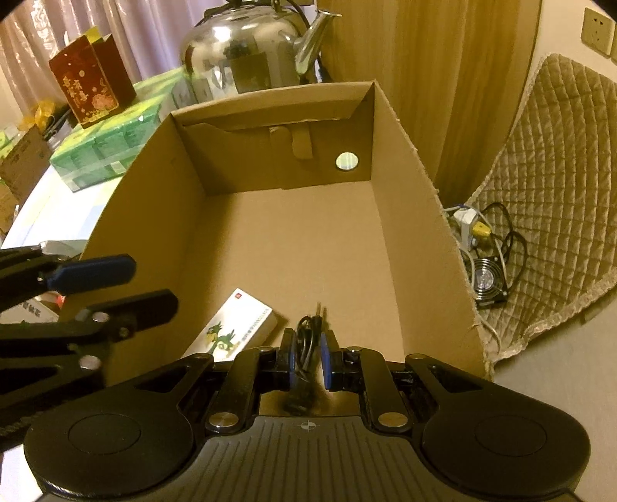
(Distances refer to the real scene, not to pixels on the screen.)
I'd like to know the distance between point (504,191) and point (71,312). 76.3 cm
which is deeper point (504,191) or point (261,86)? point (504,191)
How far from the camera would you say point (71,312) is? 12.8 cm
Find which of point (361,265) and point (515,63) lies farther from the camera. point (515,63)
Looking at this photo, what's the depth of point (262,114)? 25.0 cm
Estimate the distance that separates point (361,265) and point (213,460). 24.1 cm
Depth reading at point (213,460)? 4.3 cm
